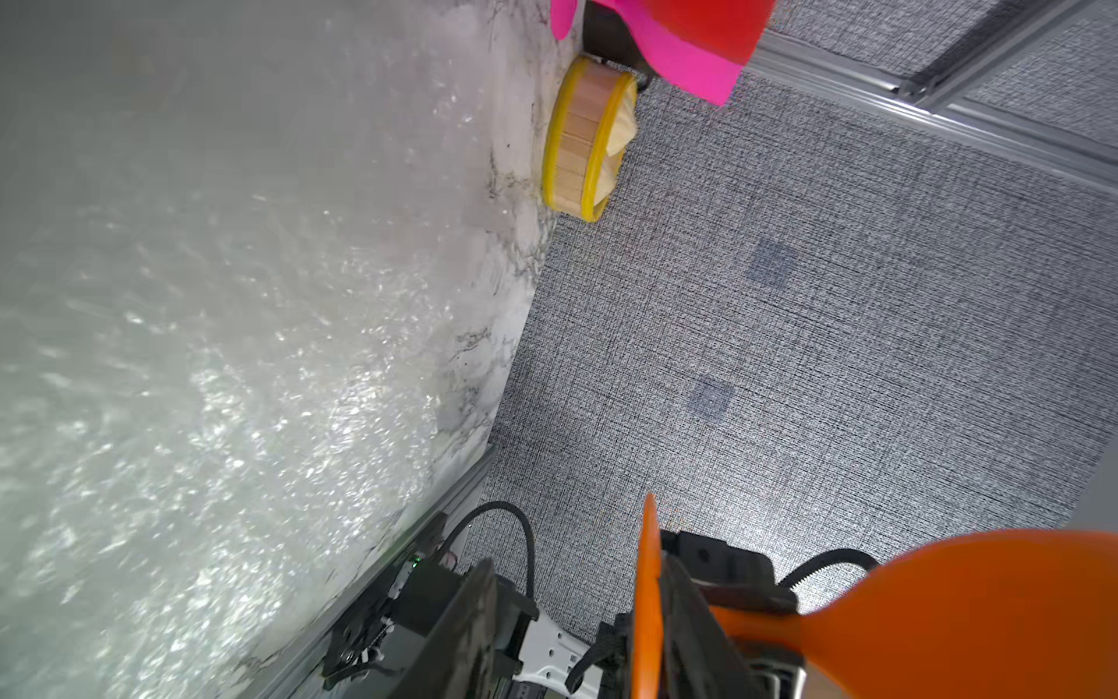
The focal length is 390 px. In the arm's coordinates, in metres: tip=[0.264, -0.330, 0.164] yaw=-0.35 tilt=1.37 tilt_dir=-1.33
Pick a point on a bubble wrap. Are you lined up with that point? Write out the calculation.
Bubble wrap: at (246, 158)
Spot straight below the gripper: (59, 365)
Gap right in the image ~ 0.072 m
Gap up in the image ~ -0.017 m (measured in the arm's xy plane; from this camera angle, the point appears above the landing spot)
Image right, in the arm's axes = (cos(yaw), sin(yaw)) = (cos(-0.35), sin(-0.35)) = (0.939, -0.343)
Image up, in the arm's axes = (-sin(yaw), cos(yaw)) = (0.343, 0.939)
Move = gap right * image right + gap up * image up = 0.072 * (0.939, -0.343) + (-0.017) * (0.343, 0.939) = (0.062, -0.041) m
Target = tip + move = (0.264, -0.330) + (0.062, -0.041) = (0.326, -0.371) m
Length of the move = sqrt(0.062**2 + (-0.041)**2) = 0.074 m
Lined up (within 0.02 m)? 0.074 >= 0.02, so no
